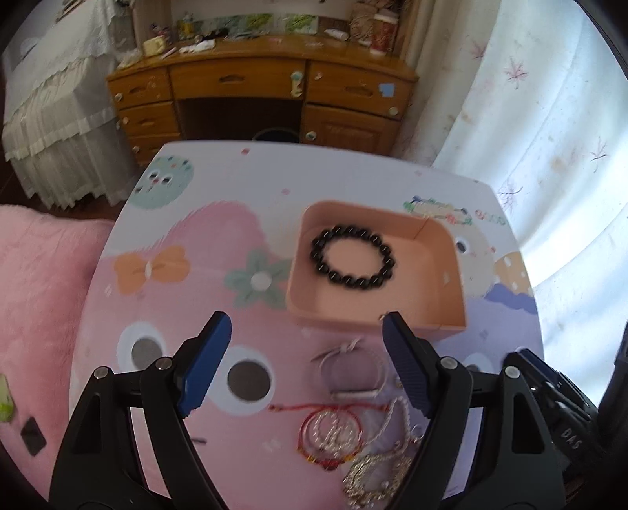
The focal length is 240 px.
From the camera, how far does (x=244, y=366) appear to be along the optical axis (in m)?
0.204

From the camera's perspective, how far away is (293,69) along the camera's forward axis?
1.982ft

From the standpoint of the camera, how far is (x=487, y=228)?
1.091 feet

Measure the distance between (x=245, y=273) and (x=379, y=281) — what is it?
147mm

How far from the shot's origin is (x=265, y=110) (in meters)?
0.941

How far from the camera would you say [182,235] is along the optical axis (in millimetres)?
273

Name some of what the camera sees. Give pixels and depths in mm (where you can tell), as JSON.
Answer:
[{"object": "peach tray", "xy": [451, 314], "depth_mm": 219}, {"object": "white curtain", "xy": [550, 118]}, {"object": "pink cushion", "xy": [35, 294]}, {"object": "black bead bracelet", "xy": [352, 258]}]

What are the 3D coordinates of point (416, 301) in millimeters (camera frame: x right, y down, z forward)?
(125, 63, 252)

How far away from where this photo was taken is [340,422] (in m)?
0.181

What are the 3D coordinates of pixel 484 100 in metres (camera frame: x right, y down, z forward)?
(0.347, -0.287, 0.311)

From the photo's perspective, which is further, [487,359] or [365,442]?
[487,359]

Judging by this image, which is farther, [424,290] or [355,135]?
[355,135]

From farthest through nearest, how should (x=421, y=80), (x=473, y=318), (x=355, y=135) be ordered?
1. (x=355, y=135)
2. (x=421, y=80)
3. (x=473, y=318)

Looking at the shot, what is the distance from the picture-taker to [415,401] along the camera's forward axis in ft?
0.222

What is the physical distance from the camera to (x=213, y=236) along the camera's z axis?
27.6 centimetres

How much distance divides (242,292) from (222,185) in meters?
0.163

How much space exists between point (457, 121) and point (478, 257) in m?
0.307

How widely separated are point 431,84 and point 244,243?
0.679 metres
